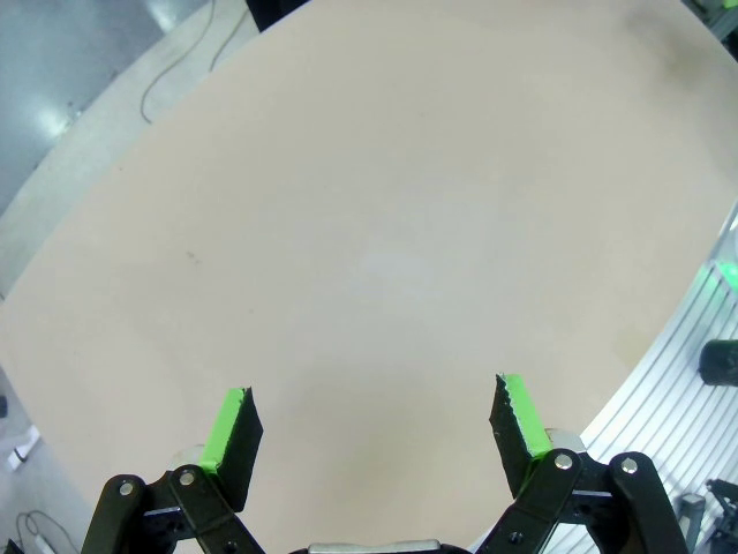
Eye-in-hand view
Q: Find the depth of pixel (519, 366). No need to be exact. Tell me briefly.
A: Maybe 410mm.
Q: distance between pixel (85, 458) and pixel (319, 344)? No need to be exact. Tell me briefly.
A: About 329mm, straight-line.
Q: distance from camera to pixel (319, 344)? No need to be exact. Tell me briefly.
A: About 412mm.
